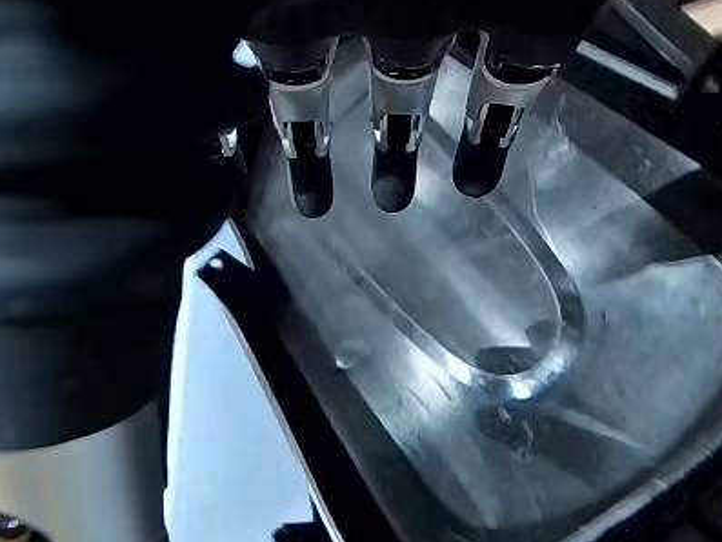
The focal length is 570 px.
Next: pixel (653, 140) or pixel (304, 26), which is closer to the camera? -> pixel (304, 26)
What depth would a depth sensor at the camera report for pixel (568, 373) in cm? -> 17.9
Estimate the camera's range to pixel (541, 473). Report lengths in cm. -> 17.5
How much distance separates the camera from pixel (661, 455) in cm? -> 15.2
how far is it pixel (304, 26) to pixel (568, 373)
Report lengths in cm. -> 13.8
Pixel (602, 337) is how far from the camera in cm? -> 17.4
